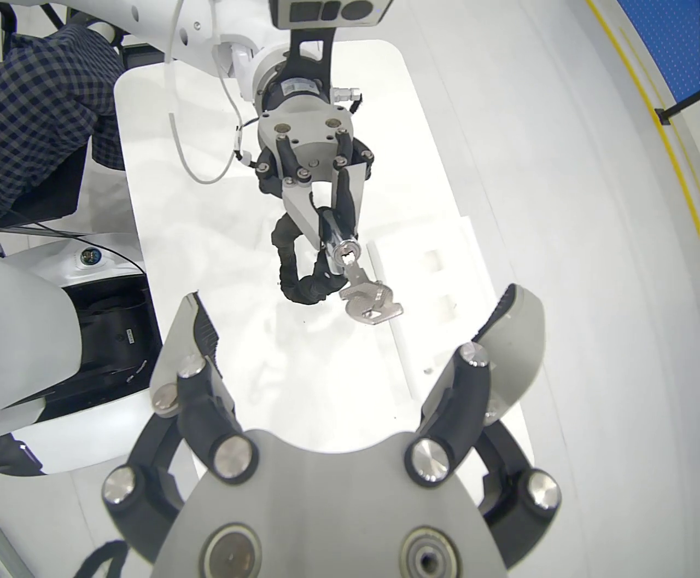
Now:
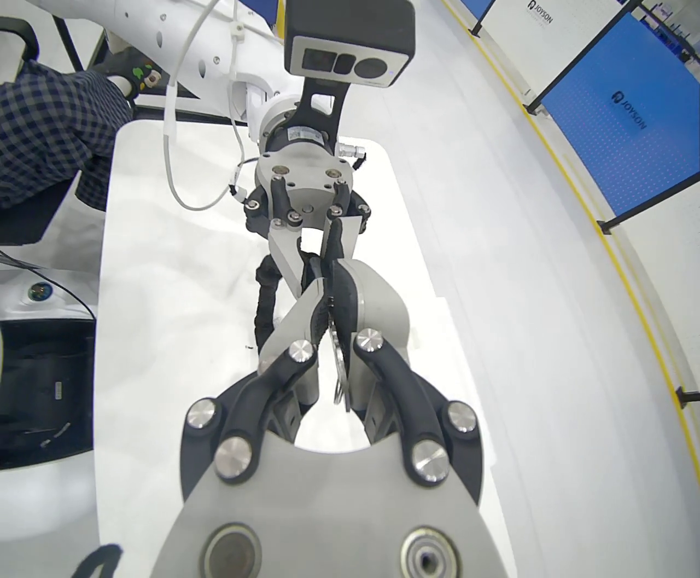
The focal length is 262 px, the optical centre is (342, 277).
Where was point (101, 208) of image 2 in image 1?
[120, 167]
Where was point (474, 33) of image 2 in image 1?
out of view
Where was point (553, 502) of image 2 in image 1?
[578, 401]
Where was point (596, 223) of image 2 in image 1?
[654, 112]
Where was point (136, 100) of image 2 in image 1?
[123, 43]
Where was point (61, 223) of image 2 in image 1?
[88, 187]
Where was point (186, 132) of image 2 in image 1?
[177, 77]
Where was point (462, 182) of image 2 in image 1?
[497, 73]
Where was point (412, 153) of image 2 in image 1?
[434, 44]
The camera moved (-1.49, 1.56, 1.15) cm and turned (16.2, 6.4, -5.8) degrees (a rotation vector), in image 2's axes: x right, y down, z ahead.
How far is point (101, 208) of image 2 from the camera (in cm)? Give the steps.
In image 1: (120, 167)
Lens distortion: too large to triangulate
Estimated depth ≈ 67.2 cm
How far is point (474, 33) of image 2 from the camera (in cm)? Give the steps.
In image 1: out of view, so can't triangulate
Estimated depth ≈ 296.3 cm
